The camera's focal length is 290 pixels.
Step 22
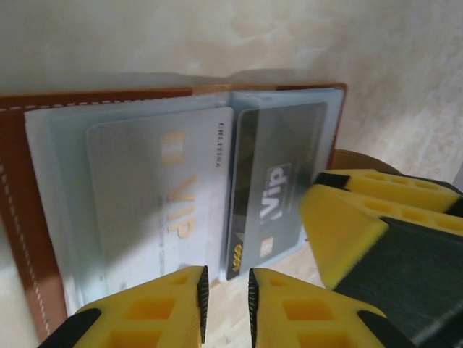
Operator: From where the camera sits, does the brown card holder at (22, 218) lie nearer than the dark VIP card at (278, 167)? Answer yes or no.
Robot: yes
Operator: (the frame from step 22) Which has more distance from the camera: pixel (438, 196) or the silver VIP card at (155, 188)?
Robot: pixel (438, 196)
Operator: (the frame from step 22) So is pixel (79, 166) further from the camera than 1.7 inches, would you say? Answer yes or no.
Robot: yes
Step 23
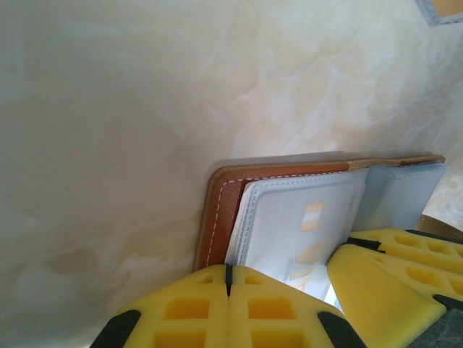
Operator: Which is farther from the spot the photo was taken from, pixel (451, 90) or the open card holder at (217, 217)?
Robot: pixel (451, 90)
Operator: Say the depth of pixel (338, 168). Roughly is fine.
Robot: roughly 4 inches
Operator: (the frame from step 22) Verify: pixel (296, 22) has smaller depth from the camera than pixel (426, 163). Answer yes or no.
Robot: yes
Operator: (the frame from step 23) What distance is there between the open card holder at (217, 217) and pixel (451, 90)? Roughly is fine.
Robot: roughly 6 inches
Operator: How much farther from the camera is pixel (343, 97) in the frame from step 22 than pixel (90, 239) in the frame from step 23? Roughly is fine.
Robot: 4 inches
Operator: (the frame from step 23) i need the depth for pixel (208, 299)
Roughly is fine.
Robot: roughly 3 inches
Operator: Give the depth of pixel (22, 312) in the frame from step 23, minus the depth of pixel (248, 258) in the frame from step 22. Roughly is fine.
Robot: -3 inches
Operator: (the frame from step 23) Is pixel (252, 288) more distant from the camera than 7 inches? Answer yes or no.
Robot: no
